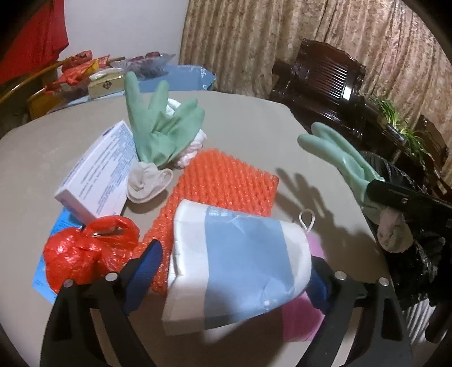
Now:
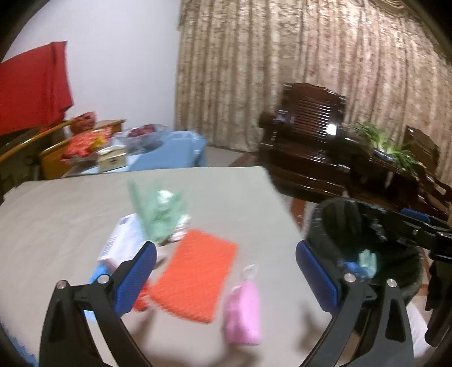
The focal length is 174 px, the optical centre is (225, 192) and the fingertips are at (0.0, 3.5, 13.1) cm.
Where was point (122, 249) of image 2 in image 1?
[95, 173]
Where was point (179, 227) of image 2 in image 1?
[190, 146]
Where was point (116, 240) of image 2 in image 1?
[88, 160]
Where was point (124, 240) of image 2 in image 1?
[101, 159]
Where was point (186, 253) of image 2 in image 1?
[202, 180]
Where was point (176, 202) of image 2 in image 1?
[190, 110]
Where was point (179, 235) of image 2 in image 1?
[189, 159]
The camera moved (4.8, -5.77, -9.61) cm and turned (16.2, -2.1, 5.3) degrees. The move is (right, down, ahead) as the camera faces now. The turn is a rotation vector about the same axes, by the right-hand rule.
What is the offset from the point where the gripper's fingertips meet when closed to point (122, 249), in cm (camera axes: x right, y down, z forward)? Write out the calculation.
Same point in image 1: (95, 173)
Lens distortion: too large to triangulate
Depth: about 21.1 cm
Right of the camera: about -15.2 cm
Down from the camera: about 8.4 cm
Offset = (right, down, depth) - fingertips = (-15.2, 8.4, 21.1) - (0.0, 3.5, 13.1) = (-15.2, 4.9, 8.0) cm
Would the fingertips close on that exact spot? no
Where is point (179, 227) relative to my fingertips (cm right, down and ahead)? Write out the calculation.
Same point in image 1: (190, 146)
Lens distortion: too large to triangulate
Depth: about 30.2 cm
Right of the camera: about -8.4 cm
Down from the camera: about 6.5 cm
Offset = (right, down, depth) - fingertips = (-8.4, 6.5, 30.2) - (0.0, 3.5, 13.1) = (-8.4, 3.0, 17.1) cm
Would the fingertips close on that exact spot? no
